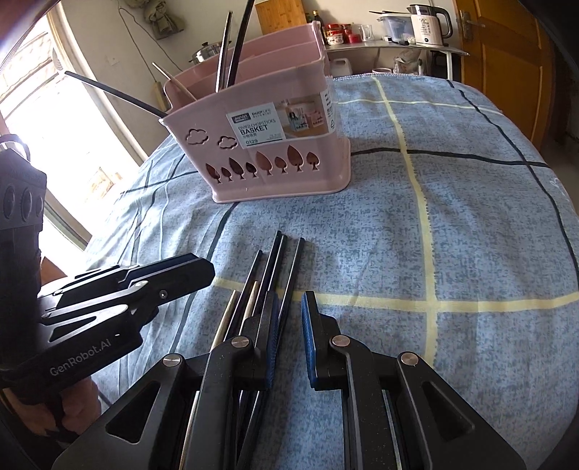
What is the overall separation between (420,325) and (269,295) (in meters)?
0.086

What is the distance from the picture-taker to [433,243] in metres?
0.126

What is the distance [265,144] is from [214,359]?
0.497 feet

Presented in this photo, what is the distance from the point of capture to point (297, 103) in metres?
0.127

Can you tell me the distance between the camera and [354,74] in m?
1.080

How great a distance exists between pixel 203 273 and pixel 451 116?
0.339 meters

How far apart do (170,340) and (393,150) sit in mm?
263

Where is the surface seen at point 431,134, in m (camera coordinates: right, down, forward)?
(0.161, -0.122, 0.191)

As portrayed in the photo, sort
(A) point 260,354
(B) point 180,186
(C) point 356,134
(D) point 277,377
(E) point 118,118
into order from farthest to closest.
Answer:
1. (E) point 118,118
2. (B) point 180,186
3. (C) point 356,134
4. (D) point 277,377
5. (A) point 260,354

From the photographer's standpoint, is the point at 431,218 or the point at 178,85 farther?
the point at 178,85

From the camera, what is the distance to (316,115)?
13.4 centimetres

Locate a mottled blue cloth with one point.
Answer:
[470, 224]

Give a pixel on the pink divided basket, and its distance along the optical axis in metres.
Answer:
[275, 145], 0.162 metres

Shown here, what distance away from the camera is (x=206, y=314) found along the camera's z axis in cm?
15.0

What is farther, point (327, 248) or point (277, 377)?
point (327, 248)

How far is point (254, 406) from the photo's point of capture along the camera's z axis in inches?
4.06

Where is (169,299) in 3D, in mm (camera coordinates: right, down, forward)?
(-66, 32, 109)

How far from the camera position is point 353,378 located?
58 mm

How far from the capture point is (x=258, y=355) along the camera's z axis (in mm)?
75
